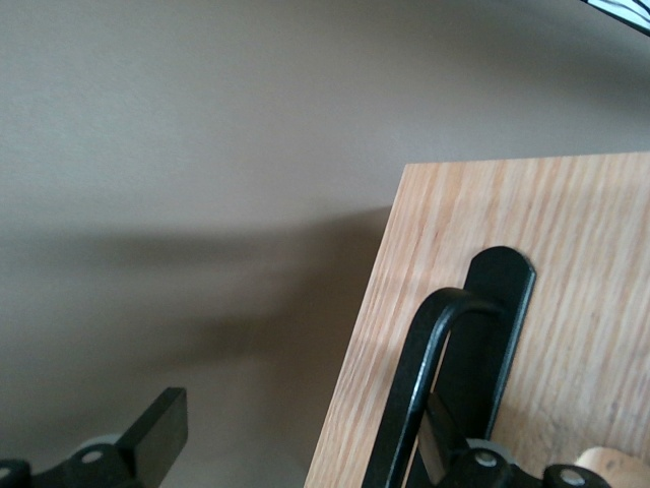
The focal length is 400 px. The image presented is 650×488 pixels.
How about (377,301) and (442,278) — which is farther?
(377,301)

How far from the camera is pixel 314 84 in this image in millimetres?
393

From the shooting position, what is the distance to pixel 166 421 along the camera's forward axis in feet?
0.422

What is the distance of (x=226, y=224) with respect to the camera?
0.369 m

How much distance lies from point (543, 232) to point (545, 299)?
1.21 inches

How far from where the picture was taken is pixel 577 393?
0.476ft

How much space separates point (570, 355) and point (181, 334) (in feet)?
1.018

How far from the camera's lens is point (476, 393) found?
0.539 feet

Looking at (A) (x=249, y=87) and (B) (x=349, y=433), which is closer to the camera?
(B) (x=349, y=433)

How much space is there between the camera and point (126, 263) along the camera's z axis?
32.9 cm

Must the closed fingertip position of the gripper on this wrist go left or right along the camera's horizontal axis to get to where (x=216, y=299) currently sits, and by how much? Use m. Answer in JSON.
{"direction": "left", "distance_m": 0.093}

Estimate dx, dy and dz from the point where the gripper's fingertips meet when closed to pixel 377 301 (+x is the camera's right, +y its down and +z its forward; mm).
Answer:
(42, -21, 73)

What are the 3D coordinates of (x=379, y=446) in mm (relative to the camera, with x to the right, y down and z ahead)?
(18, 71, 141)

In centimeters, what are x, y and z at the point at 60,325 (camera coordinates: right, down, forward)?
(-21.1, 6.0, 30.9)

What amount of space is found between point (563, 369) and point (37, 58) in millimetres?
377

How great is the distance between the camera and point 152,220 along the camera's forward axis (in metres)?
0.336

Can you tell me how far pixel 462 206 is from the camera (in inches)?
8.38

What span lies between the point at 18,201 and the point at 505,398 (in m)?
0.340

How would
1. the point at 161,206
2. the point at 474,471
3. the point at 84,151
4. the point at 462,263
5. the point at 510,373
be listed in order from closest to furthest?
the point at 474,471
the point at 510,373
the point at 462,263
the point at 84,151
the point at 161,206

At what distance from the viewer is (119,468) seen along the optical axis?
0.098 meters

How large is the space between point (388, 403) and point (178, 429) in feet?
0.248

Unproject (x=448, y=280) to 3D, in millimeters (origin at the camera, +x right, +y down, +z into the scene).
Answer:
(62, 16, 201)

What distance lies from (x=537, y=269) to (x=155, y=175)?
0.972 feet

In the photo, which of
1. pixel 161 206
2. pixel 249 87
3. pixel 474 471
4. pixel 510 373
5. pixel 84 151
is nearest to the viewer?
pixel 474 471

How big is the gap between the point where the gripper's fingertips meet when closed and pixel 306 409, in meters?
0.304

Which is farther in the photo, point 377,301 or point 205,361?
point 205,361

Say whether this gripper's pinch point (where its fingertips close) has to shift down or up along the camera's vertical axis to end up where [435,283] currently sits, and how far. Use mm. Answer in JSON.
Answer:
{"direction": "up", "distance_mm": 35}
